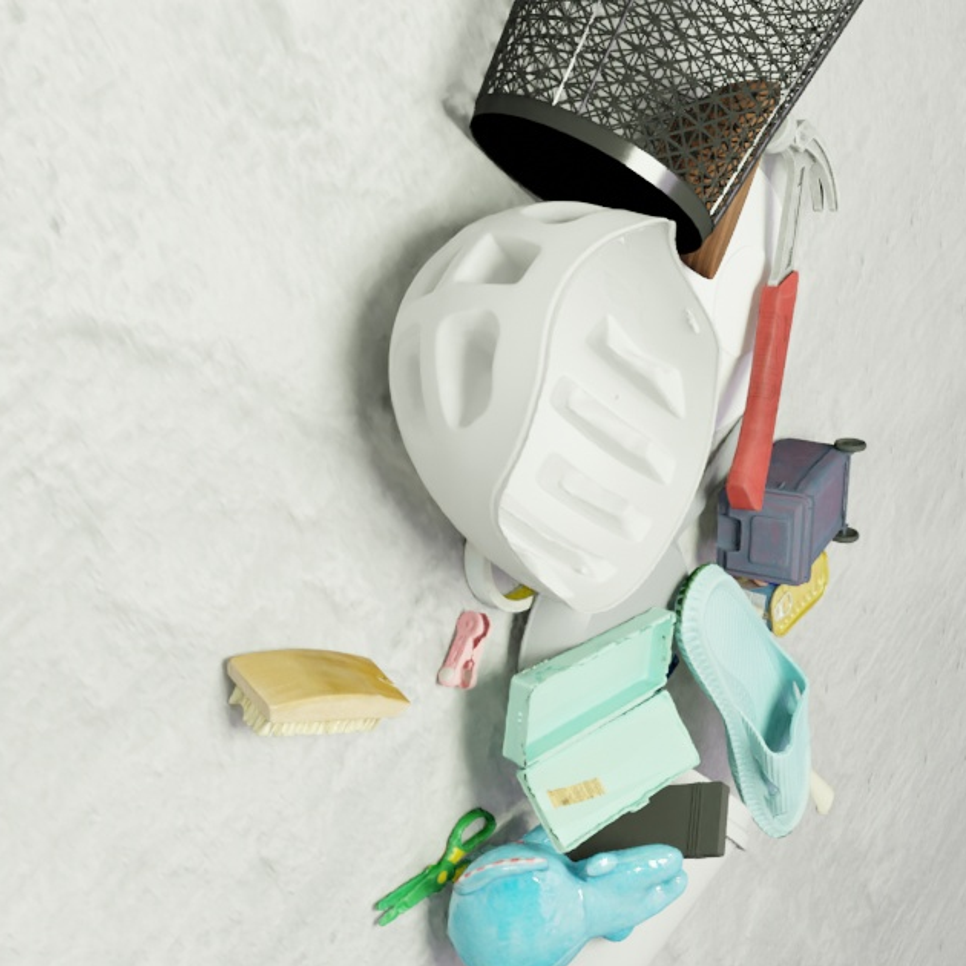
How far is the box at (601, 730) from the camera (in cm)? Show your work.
Edge pixels: (502, 744), (672, 657)
Actual size parallel to the image plane ≈ 14.1 cm
Size in the image = sqrt((672 - 502)^2 + (744 - 657)^2) = 191 px
Focal length ≈ 1410 px
Distance = focal length * actual size / size in the image = 1410 * 14.1 / 191 = 104.1 cm
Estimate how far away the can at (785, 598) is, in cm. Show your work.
Edge pixels: (743, 589), (828, 555)
Actual size parallel to the image plane ≈ 8.5 cm
Size in the image = sqrt((828 - 743)^2 + (589 - 555)^2) = 92 px
Distance = focal length * actual size / size in the image = 1410 * 8.5 / 92 = 130.3 cm
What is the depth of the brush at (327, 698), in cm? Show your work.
Edge pixels: (228, 702), (404, 695)
Actual size parallel to the image plane ≈ 10.8 cm
Size in the image = sqrt((404 - 228)^2 + (702 - 695)^2) = 176 px
Distance = focal length * actual size / size in the image = 1410 * 10.8 / 176 = 86.5 cm
